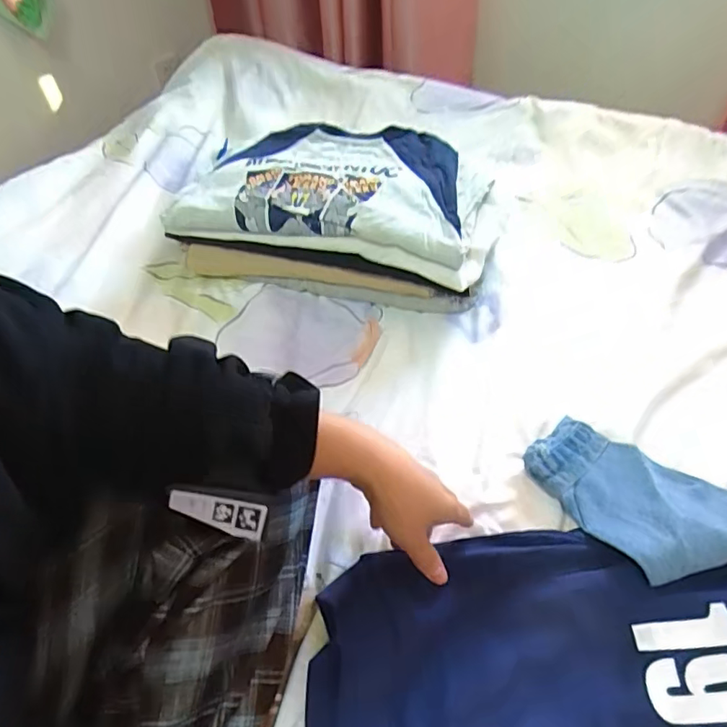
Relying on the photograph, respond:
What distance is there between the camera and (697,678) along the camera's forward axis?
1.328 ft

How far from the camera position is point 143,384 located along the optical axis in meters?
0.323

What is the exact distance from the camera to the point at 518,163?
2.852 feet

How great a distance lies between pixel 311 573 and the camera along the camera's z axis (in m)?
0.475

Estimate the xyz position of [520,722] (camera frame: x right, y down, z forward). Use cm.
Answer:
(11.7, 26.7, 39.4)

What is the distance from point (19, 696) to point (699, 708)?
1.522 ft

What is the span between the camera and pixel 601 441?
0.534 m

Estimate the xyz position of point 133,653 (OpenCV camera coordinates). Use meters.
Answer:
(-0.150, 0.190, 0.347)

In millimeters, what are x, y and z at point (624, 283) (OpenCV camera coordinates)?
(334, -103, 677)

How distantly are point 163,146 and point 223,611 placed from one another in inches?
30.80

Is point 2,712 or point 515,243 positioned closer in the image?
point 2,712

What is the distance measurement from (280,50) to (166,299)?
21.26 inches

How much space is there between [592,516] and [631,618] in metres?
0.084

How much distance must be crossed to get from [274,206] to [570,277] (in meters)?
0.380

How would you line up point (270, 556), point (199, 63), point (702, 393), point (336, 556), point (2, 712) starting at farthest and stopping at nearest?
point (199, 63), point (702, 393), point (336, 556), point (270, 556), point (2, 712)

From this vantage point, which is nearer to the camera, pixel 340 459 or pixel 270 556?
pixel 340 459

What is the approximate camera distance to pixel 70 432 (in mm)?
303

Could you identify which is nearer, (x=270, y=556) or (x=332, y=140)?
(x=270, y=556)

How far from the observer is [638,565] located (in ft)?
1.418

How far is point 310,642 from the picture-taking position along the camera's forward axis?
440 millimetres

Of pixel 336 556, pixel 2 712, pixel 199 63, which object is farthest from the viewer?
pixel 199 63

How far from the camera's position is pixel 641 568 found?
431mm

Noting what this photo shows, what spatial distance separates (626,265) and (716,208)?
18.3 centimetres
